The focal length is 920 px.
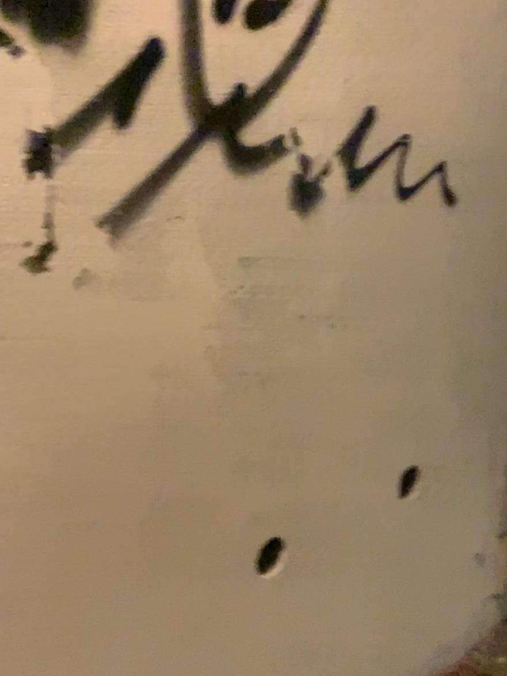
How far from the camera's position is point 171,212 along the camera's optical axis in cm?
127

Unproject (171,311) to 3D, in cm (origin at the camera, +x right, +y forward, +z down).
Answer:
(-12, 131, -4)

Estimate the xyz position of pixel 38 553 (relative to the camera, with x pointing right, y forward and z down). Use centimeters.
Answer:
(-29, 123, 29)

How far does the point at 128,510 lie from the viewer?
1.34m

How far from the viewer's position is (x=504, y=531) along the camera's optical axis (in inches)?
87.4

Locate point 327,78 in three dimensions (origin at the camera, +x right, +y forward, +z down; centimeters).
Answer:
(11, 143, -40)

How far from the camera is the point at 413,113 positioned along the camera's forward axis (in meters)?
1.61

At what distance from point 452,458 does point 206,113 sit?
1040 millimetres

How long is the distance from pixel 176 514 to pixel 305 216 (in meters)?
0.51

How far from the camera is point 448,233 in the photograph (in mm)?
1779

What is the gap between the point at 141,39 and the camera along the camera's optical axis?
1170 mm

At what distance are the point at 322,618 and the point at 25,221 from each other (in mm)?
1027

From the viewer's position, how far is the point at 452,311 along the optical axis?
6.09 ft

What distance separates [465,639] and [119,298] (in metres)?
1.41

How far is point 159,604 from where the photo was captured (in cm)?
142

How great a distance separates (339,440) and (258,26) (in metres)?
0.74

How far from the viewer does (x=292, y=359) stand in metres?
1.53
